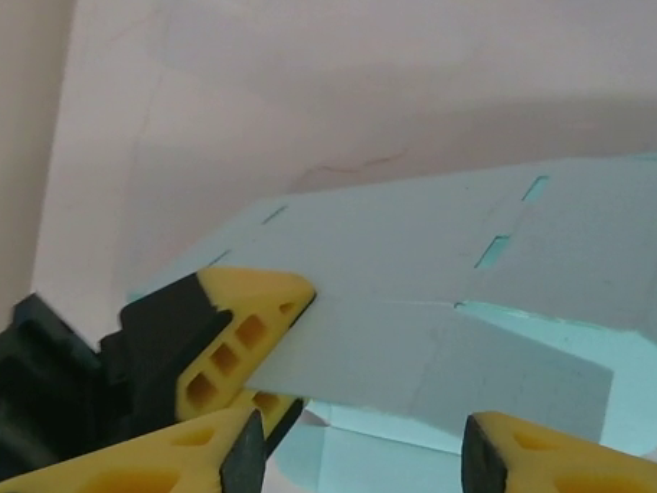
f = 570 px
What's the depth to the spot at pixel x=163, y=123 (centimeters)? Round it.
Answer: 48
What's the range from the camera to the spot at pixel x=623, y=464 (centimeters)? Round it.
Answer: 7
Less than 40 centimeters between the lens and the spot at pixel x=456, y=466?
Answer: yes
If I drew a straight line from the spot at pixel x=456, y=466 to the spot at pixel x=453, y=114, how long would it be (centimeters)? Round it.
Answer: 18
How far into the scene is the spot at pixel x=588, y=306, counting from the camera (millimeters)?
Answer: 142
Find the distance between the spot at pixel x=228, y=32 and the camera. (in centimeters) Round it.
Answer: 43
